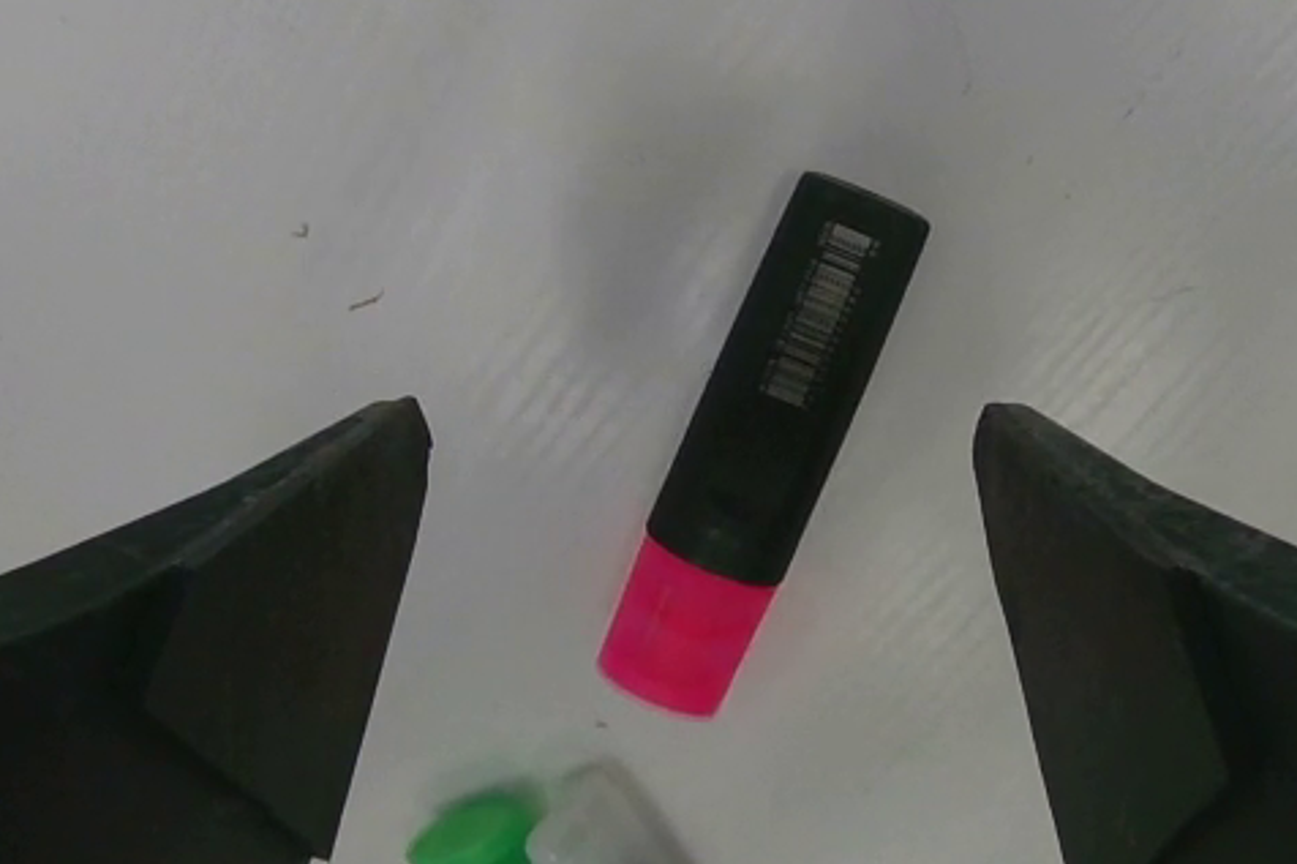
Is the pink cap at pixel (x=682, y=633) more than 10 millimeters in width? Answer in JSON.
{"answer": true}
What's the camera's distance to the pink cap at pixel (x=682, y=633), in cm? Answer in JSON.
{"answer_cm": 19.7}
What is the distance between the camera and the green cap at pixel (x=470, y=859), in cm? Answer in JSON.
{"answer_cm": 21.7}
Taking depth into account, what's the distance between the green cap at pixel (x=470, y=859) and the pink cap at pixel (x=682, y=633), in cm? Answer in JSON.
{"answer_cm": 7.2}
